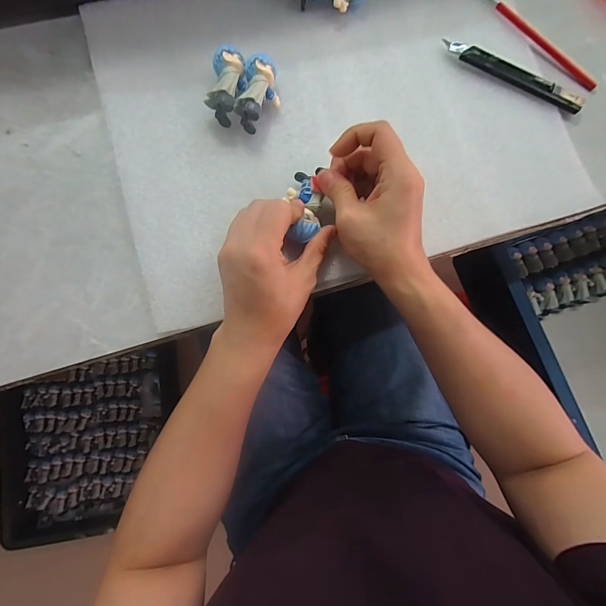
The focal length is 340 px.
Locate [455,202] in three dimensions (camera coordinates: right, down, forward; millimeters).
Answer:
(137, -90, 306)

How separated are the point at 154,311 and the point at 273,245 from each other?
0.117m

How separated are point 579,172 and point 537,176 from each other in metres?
0.042

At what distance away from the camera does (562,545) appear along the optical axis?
210 millimetres

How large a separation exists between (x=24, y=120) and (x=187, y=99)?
14.4cm

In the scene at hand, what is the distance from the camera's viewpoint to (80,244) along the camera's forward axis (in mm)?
288

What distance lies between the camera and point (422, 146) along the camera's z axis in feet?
1.030

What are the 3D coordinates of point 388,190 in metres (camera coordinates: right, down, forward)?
(0.058, -0.077, 0.233)

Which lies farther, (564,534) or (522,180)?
(522,180)

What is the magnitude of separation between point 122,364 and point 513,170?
38.37 inches

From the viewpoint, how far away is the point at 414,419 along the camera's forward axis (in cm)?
43.3

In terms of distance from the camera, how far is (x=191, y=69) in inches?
12.40

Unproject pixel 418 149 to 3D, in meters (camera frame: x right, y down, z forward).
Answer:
(0.106, -0.141, 0.314)

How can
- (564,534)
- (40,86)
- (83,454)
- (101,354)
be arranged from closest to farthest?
(564,534) → (101,354) → (40,86) → (83,454)

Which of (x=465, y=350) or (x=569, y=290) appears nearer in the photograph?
(x=465, y=350)

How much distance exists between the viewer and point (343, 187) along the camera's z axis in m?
0.258

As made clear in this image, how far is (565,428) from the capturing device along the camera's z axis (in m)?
0.257

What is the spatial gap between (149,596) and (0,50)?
1.524ft

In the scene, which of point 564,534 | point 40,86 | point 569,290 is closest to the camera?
point 564,534

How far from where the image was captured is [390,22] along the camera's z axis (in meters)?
0.334

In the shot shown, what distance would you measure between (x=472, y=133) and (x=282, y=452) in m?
0.399

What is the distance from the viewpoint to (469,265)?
1.745ft

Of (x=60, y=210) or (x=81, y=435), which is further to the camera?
(x=81, y=435)
